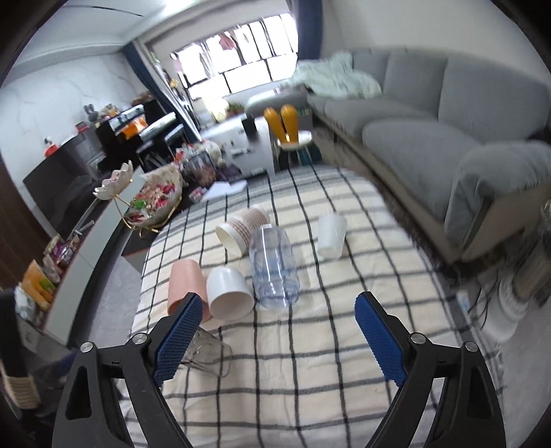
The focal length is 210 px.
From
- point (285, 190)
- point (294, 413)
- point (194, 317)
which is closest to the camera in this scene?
point (194, 317)

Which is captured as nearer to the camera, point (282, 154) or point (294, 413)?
point (294, 413)

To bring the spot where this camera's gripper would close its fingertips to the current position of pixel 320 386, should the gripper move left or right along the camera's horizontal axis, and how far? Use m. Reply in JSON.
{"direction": "right", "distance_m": 0.052}

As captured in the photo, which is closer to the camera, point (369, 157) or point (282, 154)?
point (369, 157)

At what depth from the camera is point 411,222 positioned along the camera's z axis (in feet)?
2.775

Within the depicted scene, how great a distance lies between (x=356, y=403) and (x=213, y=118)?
4.945 m

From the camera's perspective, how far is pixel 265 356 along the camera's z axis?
262 millimetres

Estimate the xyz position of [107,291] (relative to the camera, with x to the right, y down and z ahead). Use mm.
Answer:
(-1311, 416, 1204)

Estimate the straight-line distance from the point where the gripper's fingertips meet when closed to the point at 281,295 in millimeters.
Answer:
179

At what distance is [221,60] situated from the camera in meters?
3.069

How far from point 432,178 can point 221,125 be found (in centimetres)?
405.2

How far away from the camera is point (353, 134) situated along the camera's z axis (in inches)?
42.43

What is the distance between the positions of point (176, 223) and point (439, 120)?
152.0cm

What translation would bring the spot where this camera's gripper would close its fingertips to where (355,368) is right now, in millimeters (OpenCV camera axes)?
(96, 130, 89)

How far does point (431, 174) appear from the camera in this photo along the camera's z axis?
21.74 inches

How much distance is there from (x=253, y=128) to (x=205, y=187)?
2.342ft

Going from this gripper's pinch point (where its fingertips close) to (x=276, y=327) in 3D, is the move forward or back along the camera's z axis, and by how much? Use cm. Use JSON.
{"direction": "forward", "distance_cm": 16.0}

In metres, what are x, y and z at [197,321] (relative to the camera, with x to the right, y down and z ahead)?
(-0.044, 0.046, 0.103)

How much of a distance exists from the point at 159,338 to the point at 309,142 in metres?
1.458

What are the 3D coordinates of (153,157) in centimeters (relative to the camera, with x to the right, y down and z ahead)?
(-151.4, -96.0, 211.3)

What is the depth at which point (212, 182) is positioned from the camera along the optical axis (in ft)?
2.788

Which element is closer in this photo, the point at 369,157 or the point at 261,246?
the point at 261,246

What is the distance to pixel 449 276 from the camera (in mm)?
644

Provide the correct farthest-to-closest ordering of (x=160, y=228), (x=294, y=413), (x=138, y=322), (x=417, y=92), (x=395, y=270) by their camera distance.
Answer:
(x=417, y=92) > (x=160, y=228) > (x=138, y=322) > (x=395, y=270) > (x=294, y=413)

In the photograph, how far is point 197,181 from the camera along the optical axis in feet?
2.822

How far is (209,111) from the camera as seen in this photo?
386.6 cm

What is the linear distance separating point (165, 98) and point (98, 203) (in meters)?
2.045
